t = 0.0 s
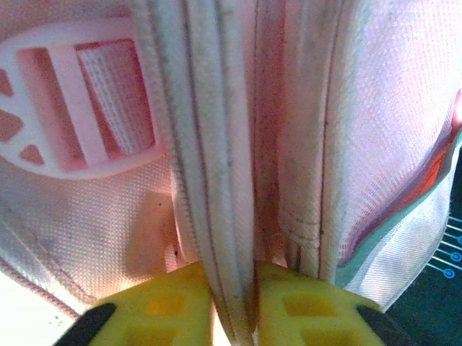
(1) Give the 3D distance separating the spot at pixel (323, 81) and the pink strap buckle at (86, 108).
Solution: about 56mm
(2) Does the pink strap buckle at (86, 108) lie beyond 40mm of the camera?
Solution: yes
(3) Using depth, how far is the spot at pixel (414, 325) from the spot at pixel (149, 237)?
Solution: about 676mm
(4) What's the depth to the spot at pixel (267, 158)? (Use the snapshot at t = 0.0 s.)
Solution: about 81mm
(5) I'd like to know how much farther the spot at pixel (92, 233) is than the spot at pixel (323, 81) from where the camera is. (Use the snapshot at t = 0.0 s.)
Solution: about 20mm
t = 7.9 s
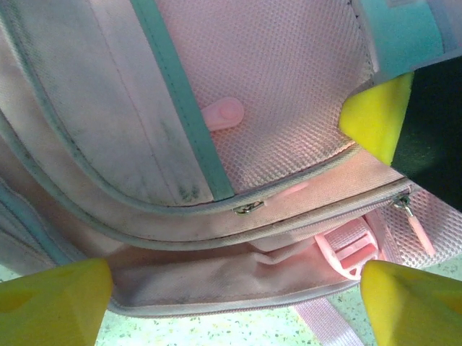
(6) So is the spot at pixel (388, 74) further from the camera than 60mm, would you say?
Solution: yes
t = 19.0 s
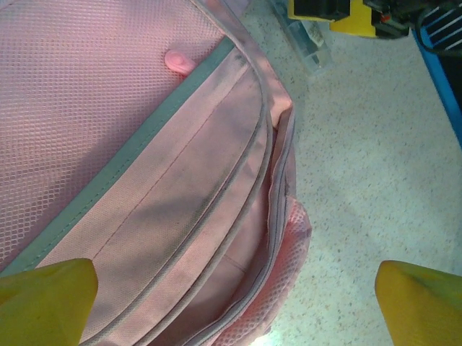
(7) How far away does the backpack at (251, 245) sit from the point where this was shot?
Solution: about 201mm
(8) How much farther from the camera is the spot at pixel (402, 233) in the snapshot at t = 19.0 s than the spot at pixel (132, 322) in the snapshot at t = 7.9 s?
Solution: 180mm
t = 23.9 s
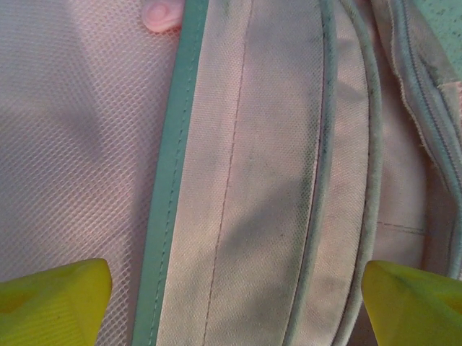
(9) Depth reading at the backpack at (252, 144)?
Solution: about 104mm
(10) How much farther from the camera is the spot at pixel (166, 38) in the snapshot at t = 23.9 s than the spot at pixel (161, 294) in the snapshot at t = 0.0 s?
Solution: 42mm
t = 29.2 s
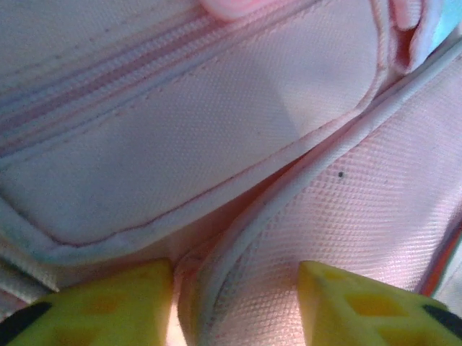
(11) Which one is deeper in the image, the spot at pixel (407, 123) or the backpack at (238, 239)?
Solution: the spot at pixel (407, 123)
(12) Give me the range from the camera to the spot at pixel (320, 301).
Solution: about 72mm
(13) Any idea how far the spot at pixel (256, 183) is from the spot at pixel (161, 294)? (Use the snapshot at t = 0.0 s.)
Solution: about 40mm
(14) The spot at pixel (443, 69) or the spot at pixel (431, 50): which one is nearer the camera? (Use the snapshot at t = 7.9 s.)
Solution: the spot at pixel (443, 69)
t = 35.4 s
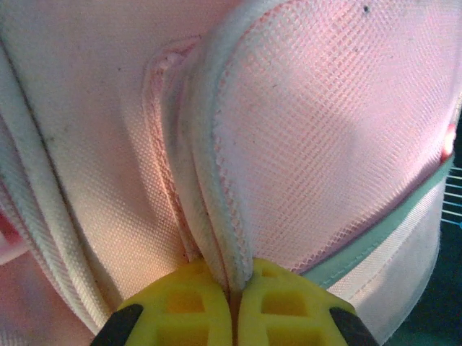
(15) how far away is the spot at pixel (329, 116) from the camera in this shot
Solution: about 89mm
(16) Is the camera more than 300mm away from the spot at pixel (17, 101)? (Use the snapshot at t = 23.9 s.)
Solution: no
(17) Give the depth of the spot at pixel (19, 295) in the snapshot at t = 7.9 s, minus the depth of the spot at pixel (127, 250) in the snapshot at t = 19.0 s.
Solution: -71mm
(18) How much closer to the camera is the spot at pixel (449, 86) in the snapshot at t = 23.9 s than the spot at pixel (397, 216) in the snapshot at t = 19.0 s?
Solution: 244mm
